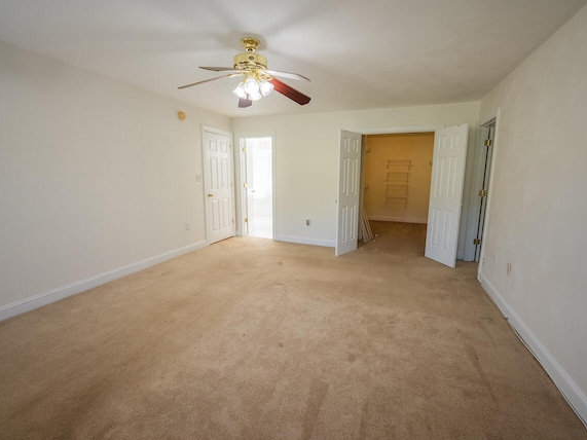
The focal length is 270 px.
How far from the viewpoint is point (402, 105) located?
4.24 metres

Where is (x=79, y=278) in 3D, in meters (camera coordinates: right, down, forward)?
(-2.39, 0.65, 3.00)

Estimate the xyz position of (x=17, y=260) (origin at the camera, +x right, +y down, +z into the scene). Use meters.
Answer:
(-2.57, 0.38, 2.51)

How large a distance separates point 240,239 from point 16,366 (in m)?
3.75

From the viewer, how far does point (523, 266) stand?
230 cm

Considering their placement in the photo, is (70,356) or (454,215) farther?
(454,215)

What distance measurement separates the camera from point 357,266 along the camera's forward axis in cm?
390

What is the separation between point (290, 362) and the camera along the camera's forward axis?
1932 mm

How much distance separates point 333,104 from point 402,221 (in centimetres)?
444

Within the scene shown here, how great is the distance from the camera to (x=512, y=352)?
80.9 inches

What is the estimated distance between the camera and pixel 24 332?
226cm

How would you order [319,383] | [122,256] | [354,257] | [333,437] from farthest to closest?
[354,257] → [122,256] → [319,383] → [333,437]

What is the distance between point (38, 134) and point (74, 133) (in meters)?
0.31

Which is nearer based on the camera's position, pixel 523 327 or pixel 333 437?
pixel 333 437

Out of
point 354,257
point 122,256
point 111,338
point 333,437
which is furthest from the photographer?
point 354,257

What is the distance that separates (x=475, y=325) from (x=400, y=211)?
212 inches

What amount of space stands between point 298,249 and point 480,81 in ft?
11.2

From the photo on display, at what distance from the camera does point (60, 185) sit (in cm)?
276

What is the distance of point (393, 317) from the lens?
254 cm

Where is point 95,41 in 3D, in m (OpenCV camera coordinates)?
(-1.66, -1.49, 2.25)

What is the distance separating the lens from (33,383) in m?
1.72

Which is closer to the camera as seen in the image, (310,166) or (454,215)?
(454,215)

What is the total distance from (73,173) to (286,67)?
2495 mm
